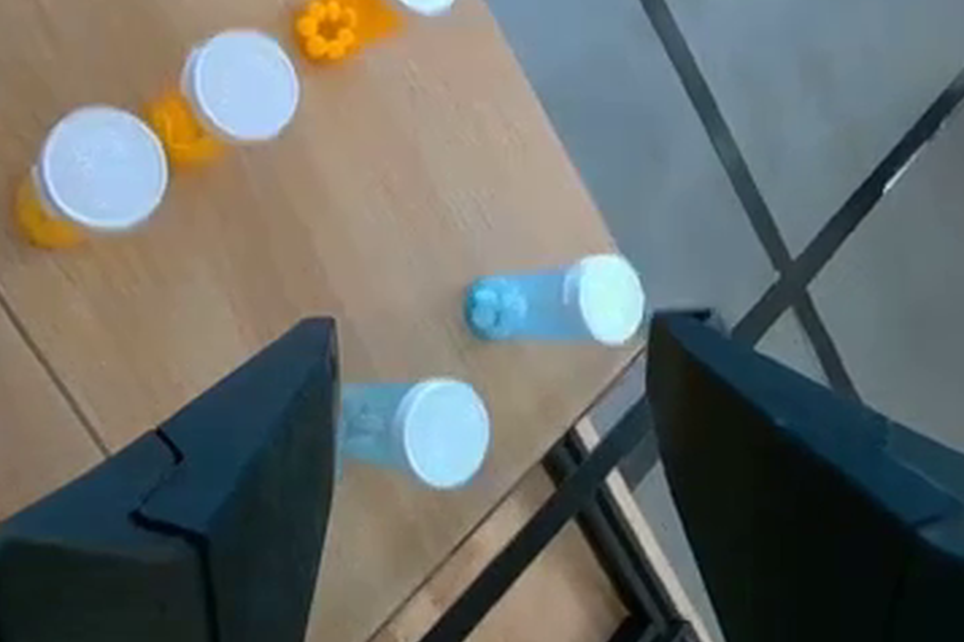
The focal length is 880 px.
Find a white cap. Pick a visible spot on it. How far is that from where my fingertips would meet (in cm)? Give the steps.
Where the fingertips would meet: at (509, 347), depth ≈ 10.9 cm
White cap: at (103, 160), depth ≈ 18.5 cm
Ahead = object depth − fingertip depth = 18.5 − 10.9 = 7.6 cm
Right of the fingertips ≈ -7.8 cm
Down from the fingertips ≈ -2.7 cm
Distance = √(ahead² + right² + down²) = √(7.6² + (-7.8)² + (-2.7)²) = 11.2 cm
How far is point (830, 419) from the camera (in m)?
0.076
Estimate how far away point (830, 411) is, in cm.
7.8
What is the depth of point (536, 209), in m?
0.332
